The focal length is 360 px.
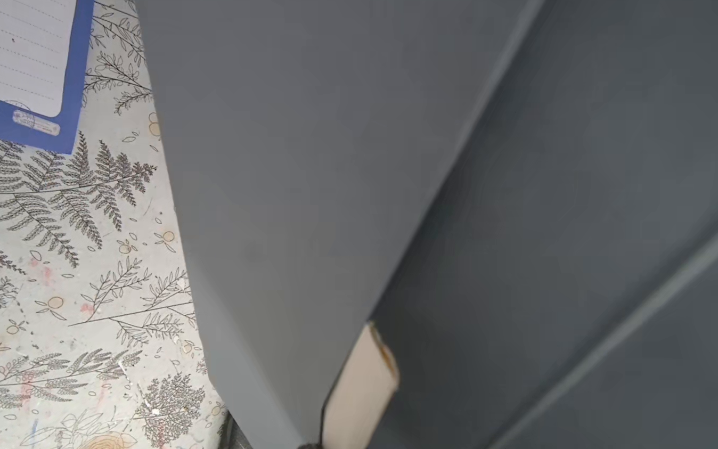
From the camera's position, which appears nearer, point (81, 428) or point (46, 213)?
point (46, 213)

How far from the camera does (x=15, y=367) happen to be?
8.49 inches

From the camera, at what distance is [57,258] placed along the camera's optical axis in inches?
9.09

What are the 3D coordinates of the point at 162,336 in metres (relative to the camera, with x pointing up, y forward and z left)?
(-0.090, 0.286, 0.168)

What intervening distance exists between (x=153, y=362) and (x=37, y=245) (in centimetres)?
12.2

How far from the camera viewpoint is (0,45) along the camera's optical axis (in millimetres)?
204

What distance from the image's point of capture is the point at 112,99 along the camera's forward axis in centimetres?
25.1

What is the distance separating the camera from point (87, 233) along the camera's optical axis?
24.3 centimetres

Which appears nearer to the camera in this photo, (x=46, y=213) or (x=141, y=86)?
(x=46, y=213)

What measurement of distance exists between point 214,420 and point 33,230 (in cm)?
22.1

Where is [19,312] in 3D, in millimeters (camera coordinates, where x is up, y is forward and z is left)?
(-55, 217, 228)

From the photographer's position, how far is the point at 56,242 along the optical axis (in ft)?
0.755

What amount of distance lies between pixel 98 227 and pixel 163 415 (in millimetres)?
164

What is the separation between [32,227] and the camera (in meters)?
0.220

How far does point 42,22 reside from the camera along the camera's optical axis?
0.219 metres

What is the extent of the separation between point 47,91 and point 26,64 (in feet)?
0.056

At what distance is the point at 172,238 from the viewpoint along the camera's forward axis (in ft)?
0.946

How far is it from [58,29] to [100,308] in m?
0.180

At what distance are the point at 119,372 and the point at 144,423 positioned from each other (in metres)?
0.052

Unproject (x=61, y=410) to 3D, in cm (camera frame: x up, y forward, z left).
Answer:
(-12.8, 23.5, 21.9)
